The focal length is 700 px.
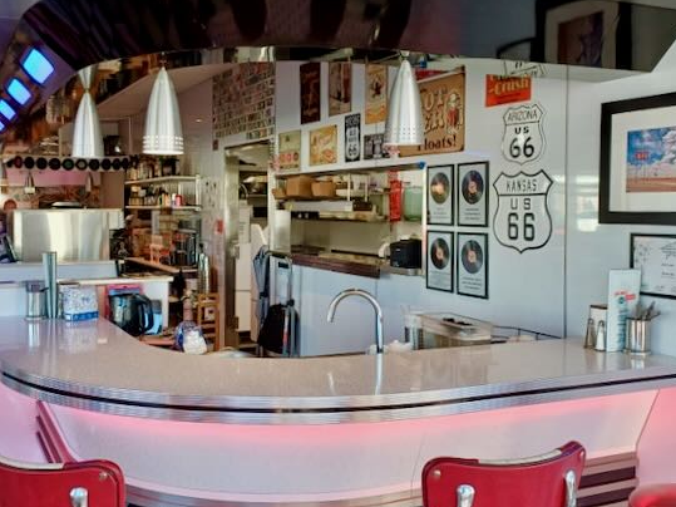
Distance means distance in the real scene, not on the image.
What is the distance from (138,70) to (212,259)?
5.69 m

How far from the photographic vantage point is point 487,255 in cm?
416

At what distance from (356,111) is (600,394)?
131 inches

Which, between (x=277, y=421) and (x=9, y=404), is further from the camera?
(x=9, y=404)

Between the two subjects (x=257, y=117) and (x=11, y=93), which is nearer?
(x=11, y=93)

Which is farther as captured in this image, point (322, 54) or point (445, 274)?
point (445, 274)

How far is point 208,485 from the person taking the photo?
7.94 ft

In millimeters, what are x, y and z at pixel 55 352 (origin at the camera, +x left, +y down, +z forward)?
(1149, 400, 2812)

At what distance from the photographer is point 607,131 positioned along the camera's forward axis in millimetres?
3290

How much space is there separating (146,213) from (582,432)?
9.18 m

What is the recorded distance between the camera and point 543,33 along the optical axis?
8.84 feet

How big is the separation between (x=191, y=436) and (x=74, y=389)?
0.42 meters

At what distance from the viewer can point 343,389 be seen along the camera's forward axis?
2332 mm

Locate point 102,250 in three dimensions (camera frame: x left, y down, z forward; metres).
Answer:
(2.19, -0.03, 6.38)

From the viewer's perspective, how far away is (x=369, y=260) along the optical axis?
5739mm

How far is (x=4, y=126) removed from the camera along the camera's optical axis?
5381 millimetres

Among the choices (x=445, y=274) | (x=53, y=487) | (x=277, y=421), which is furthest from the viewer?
(x=445, y=274)

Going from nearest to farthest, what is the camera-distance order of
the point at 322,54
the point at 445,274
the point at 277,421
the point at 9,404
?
the point at 277,421 → the point at 322,54 → the point at 9,404 → the point at 445,274

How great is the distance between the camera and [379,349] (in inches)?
123

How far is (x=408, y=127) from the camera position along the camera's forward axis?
2674mm

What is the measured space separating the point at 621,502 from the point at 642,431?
33 centimetres

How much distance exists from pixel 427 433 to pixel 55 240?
4496mm

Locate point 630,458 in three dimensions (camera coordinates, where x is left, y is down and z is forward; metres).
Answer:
(-1.28, 0.90, 3.21)
